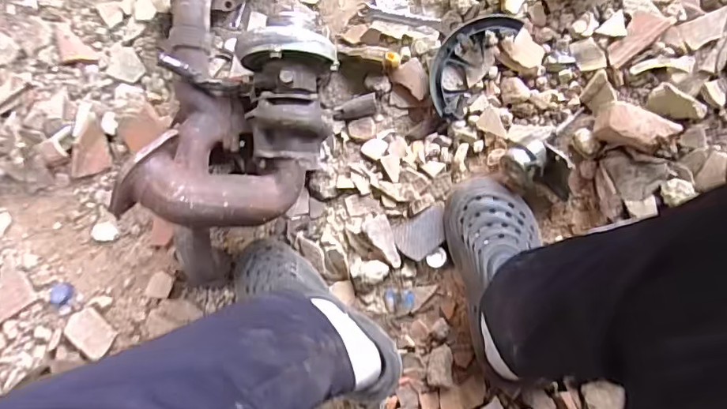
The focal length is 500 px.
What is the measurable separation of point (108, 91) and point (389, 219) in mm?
468

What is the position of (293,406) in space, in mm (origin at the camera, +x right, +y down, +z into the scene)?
(-65, 189, 470)

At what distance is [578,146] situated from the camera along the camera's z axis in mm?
663

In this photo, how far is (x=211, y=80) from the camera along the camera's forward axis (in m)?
0.610

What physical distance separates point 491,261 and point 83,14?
71.0cm

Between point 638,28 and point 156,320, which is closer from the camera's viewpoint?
point 638,28

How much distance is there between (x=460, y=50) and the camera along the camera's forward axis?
68.7 cm

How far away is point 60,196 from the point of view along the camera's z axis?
777 millimetres

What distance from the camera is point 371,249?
2.268ft

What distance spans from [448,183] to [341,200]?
0.150 metres

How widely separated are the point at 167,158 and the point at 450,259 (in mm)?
380

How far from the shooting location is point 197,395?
377 mm

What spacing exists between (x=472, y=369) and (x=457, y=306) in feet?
0.286

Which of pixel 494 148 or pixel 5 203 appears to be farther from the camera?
pixel 5 203

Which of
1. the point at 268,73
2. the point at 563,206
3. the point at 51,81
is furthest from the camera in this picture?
the point at 51,81

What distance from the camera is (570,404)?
2.092ft

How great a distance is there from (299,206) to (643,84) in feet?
1.604

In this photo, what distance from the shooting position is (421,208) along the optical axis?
689 millimetres

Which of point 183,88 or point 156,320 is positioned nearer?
point 183,88

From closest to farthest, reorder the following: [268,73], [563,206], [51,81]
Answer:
1. [268,73]
2. [563,206]
3. [51,81]

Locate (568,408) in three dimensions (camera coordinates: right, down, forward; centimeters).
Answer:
(26.1, 26.0, 63.8)

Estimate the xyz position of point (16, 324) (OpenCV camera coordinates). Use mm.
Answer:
(-539, 187, 779)

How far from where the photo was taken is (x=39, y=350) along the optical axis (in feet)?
2.533
